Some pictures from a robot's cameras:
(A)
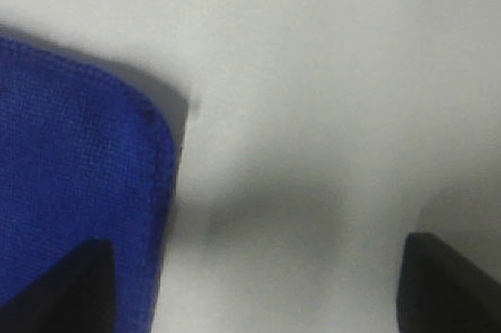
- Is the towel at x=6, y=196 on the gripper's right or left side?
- Left
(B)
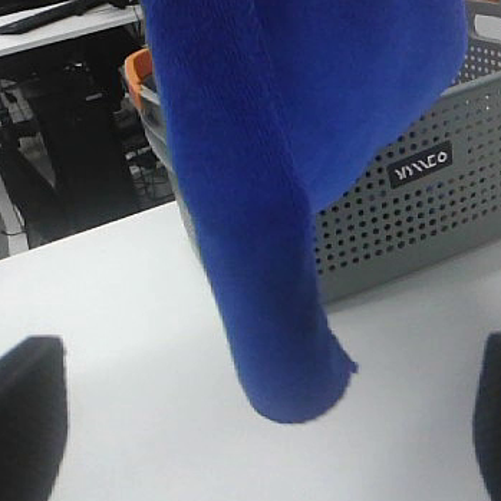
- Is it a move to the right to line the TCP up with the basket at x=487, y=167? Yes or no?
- Yes
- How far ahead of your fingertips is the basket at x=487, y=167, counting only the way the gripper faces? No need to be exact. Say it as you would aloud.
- Thirty-eight centimetres
